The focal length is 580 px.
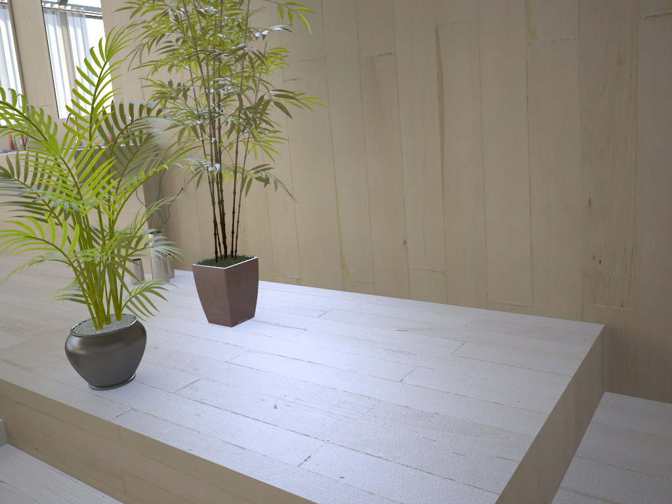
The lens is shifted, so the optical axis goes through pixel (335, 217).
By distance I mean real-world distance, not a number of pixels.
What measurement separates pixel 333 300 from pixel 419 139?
840 millimetres

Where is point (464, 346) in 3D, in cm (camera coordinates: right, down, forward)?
(45, 46, 206)

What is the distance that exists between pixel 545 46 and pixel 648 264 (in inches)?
34.0

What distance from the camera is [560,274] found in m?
2.23

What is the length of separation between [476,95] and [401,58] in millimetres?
368

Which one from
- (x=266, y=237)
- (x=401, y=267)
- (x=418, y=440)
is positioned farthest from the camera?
(x=266, y=237)

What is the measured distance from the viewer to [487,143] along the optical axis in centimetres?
230

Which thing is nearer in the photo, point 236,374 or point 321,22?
point 236,374

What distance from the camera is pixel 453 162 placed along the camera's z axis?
240 centimetres

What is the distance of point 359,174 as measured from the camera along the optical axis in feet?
8.77

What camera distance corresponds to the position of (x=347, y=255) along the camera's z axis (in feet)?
9.17

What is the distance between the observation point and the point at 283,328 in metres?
2.39

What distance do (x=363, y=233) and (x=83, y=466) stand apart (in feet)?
4.81

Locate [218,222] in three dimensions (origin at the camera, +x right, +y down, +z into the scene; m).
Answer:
(-0.66, 0.03, 3.27)

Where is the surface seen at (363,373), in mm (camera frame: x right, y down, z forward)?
(89, 513, 1903)

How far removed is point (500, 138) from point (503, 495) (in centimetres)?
139

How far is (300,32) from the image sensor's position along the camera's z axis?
2724mm

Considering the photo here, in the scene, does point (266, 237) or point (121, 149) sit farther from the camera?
point (266, 237)

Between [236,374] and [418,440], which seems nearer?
[418,440]

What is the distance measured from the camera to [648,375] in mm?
2112

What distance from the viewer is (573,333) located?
2101 millimetres

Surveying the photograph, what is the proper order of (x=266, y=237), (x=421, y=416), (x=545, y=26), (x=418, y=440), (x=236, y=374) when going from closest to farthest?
(x=418, y=440)
(x=421, y=416)
(x=236, y=374)
(x=545, y=26)
(x=266, y=237)

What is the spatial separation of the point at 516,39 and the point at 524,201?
2.02ft
